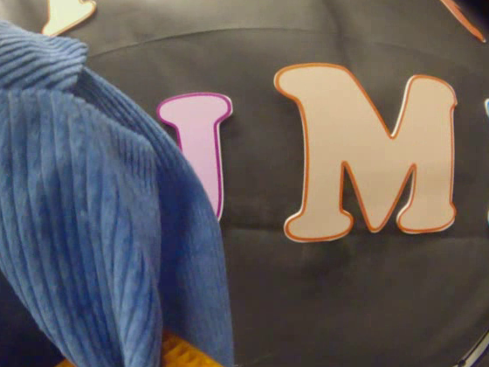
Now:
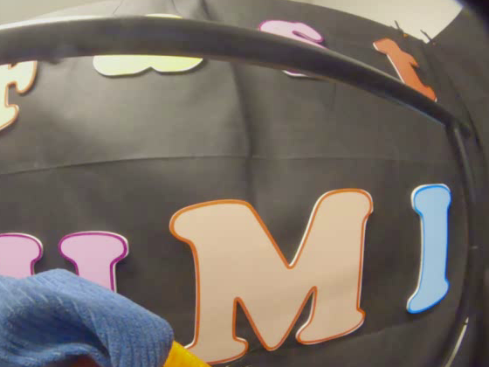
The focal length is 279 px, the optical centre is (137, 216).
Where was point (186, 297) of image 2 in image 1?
[293, 158]
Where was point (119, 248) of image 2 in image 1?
[223, 107]
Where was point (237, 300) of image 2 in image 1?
[344, 164]
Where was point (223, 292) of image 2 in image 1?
[329, 156]
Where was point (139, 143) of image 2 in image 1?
[229, 18]
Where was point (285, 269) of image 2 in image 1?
[387, 139]
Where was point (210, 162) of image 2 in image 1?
[302, 35]
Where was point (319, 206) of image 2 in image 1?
[410, 85]
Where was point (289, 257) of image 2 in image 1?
[390, 127]
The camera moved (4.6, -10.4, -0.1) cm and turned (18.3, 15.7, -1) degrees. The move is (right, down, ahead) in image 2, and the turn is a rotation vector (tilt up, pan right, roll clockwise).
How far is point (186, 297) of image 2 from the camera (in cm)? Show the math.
In image 1: (293, 158)
Lens distortion: too large to triangulate
Estimated depth ~ 41.2 cm
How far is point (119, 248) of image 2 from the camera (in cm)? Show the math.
In image 1: (223, 107)
Lens distortion: too large to triangulate
Estimated depth ~ 43.9 cm
